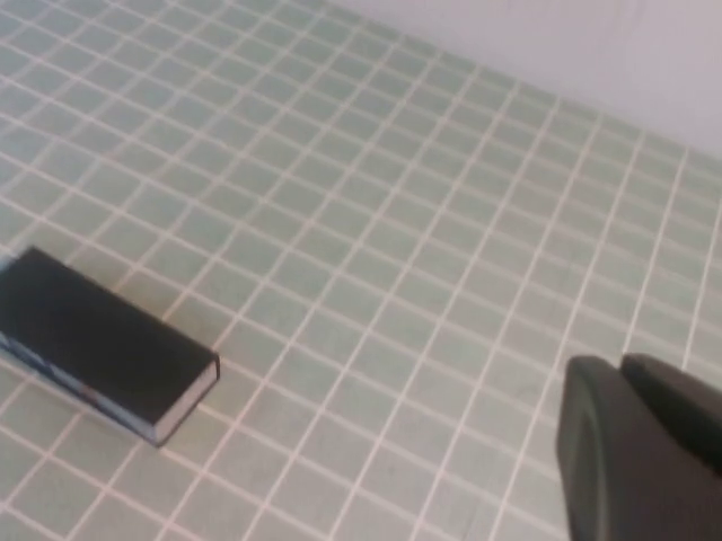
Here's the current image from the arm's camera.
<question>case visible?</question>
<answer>yes</answer>
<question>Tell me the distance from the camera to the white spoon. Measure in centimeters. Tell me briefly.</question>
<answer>The camera can't see the white spoon from here.</answer>
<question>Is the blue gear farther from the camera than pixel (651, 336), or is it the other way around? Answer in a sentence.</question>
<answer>I'd need a view that shows the blue gear, and this one doesn't.</answer>
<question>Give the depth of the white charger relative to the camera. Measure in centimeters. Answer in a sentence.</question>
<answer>This image doesn't seem to have a white charger in it.</answer>
